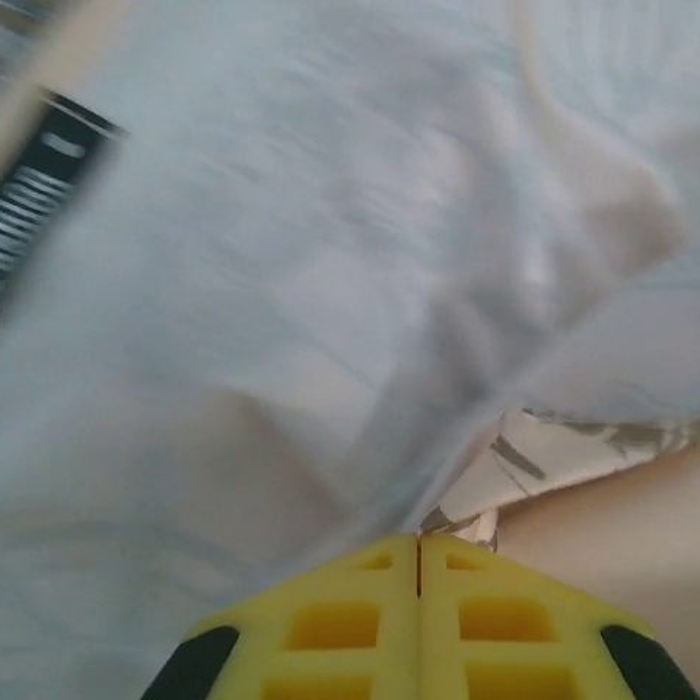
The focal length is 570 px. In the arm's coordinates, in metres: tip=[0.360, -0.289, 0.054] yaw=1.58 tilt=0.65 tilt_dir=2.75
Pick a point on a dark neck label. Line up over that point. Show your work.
Dark neck label: pixel (6, 234)
Spot straight below the gripper: (372, 533)
Offset right in the image ≈ -0.074 m
Offset up in the image ≈ 0.060 m
Image right, in the arm's axes = (cos(yaw), sin(yaw)) = (cos(1.58), sin(1.58)) = (-0.009, 1.000)
Image up, in the arm's axes = (-sin(yaw), cos(yaw)) = (-1.000, -0.009)
Move = offset right * image right + offset up * image up = -0.074 * (-0.009, 1.000) + 0.060 * (-1.000, -0.009) = (-0.059, -0.075) m
Goal = tip + move = (0.360, -0.289) + (-0.059, -0.075) = (0.301, -0.364) m
Length of the move = sqrt((-0.059)^2 + (-0.075)^2) = 0.095 m
Lined up to begin with (within 0.02 m)? 0.095 >= 0.02, so no
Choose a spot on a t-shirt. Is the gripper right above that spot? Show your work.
T-shirt: pixel (371, 292)
Spot straight below the gripper: (372, 533)
Offset right in the image ≈ -0.002 m
Offset up in the image ≈ 0.053 m
Image right, in the arm's axes = (cos(yaw), sin(yaw)) = (cos(1.58), sin(1.58)) = (-0.009, 1.000)
Image up, in the arm's axes = (-sin(yaw), cos(yaw)) = (-1.000, -0.009)
Move = offset right * image right + offset up * image up = -0.002 * (-0.009, 1.000) + 0.053 * (-1.000, -0.009) = (-0.053, -0.002) m
Goal = tip + move = (0.360, -0.289) + (-0.053, -0.002) = (0.307, -0.291) m
Length of the move = sqrt((-0.053)^2 + (-0.002)^2) = 0.053 m
Lined up (within 0.02 m)? 0.053 >= 0.02, so no
